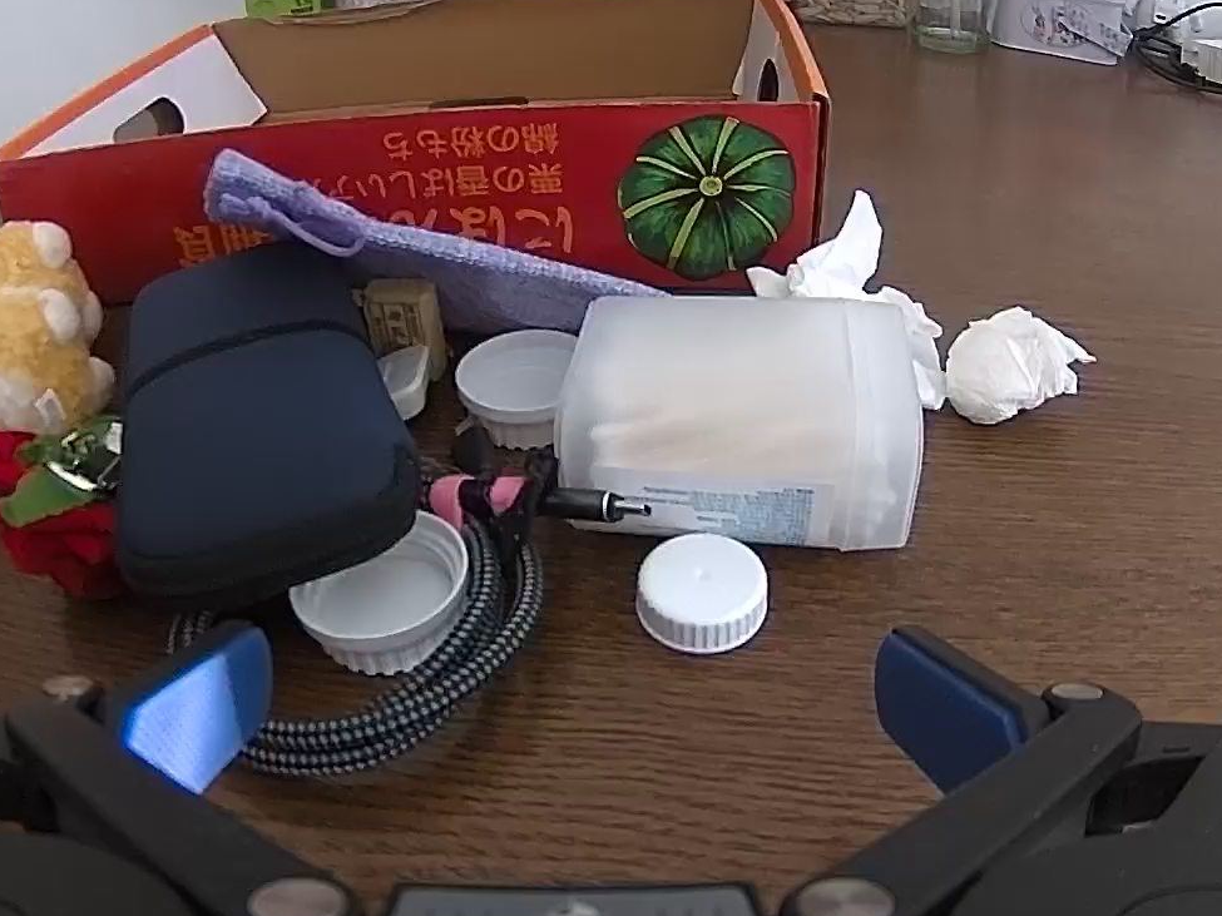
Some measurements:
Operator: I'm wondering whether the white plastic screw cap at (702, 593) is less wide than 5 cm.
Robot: Yes
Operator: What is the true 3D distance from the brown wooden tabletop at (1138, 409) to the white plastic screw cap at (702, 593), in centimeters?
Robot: 16.7
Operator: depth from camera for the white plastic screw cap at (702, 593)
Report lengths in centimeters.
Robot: 20.4
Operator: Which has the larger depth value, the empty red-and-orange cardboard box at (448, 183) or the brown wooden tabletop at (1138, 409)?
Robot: empty red-and-orange cardboard box
